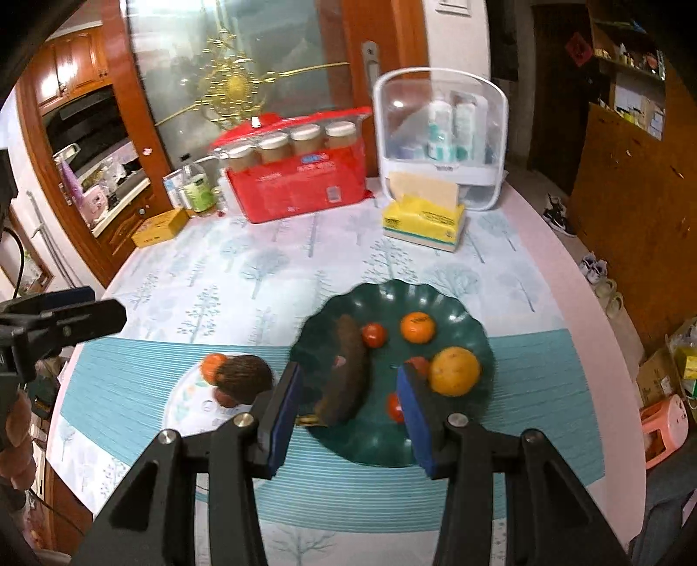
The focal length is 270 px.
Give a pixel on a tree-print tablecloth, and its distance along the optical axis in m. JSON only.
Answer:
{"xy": [270, 265], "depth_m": 0.462}

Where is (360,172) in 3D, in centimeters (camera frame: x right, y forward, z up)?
(2.2, 51.4, 26.7)

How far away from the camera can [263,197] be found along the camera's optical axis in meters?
0.508

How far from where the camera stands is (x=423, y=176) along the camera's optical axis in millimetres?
439

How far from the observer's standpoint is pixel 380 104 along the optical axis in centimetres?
37.8

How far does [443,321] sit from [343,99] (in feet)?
1.937

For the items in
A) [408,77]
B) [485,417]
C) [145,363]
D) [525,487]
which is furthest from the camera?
[408,77]

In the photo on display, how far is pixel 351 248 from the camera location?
1.519 feet

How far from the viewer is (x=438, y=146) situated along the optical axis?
424 mm

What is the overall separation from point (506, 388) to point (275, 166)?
1.730 feet

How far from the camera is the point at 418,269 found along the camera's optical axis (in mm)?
408

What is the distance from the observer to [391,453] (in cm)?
22.7

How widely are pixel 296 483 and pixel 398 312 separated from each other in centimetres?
24.5

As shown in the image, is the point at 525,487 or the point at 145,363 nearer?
the point at 525,487

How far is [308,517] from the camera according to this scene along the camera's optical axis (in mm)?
202

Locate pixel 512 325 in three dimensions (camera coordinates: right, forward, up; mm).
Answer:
(226, 317, -36)

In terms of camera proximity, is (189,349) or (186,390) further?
(189,349)

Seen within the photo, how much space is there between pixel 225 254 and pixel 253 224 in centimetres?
11.1

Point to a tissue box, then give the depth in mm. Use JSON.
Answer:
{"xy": [424, 224], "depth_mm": 413}
